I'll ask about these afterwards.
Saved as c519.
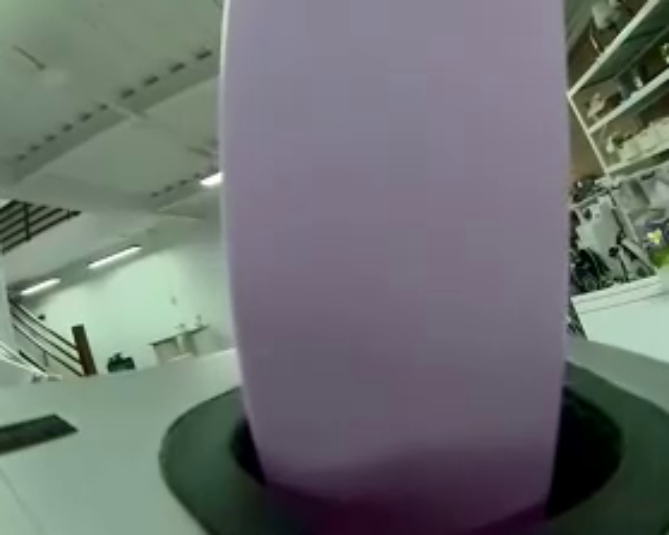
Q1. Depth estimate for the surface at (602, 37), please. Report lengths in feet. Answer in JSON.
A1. {"value_ft": 6.8}

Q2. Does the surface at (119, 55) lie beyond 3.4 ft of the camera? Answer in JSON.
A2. {"value": true}

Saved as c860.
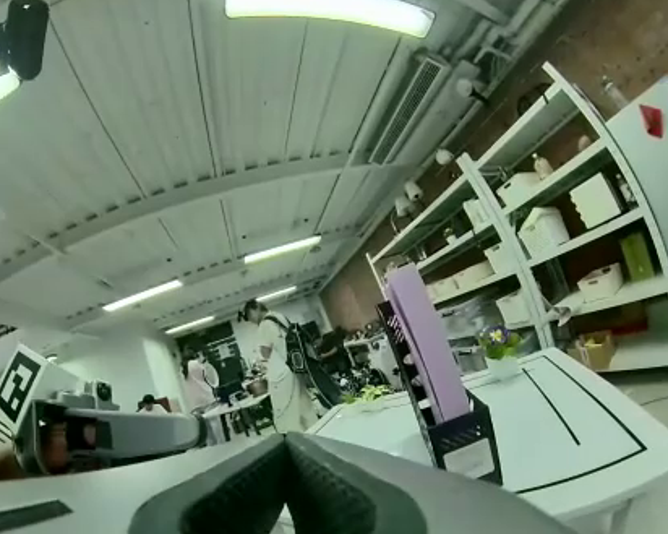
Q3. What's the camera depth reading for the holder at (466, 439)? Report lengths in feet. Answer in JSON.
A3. {"value_ft": 0.9}

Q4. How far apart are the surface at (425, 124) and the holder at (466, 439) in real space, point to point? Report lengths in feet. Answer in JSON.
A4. {"value_ft": 9.4}

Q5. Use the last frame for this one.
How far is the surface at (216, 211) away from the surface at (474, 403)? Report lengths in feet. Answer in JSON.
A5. {"value_ft": 10.5}

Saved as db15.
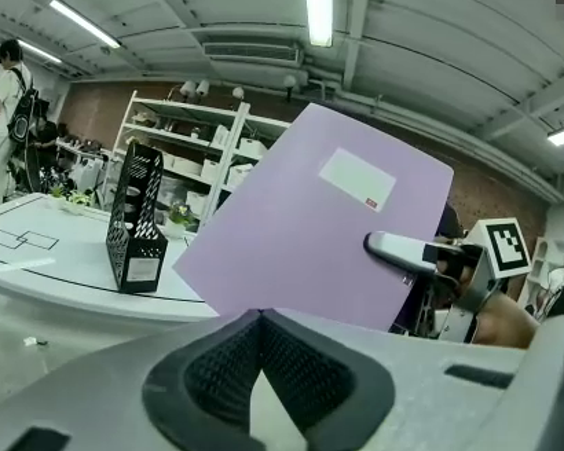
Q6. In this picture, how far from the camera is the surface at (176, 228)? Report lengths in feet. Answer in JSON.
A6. {"value_ft": 2.5}

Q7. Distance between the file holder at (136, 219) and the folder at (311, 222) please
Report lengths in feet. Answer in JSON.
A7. {"value_ft": 1.8}

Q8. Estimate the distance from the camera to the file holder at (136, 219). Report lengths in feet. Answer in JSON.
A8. {"value_ft": 1.8}

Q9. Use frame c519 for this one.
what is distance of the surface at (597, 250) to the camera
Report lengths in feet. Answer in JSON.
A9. {"value_ft": 10.1}

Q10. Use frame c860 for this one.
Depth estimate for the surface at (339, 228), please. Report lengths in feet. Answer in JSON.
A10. {"value_ft": 16.5}

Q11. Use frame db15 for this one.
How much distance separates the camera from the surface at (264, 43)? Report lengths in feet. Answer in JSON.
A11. {"value_ft": 6.6}

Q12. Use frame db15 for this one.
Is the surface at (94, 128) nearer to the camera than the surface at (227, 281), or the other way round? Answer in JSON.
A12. {"value": "surface at (227, 281)"}

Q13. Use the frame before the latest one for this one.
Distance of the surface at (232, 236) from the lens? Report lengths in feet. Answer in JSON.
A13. {"value_ft": 11.8}

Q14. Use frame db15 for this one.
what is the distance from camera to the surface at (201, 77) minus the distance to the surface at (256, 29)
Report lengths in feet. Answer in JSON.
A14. {"value_ft": 3.9}

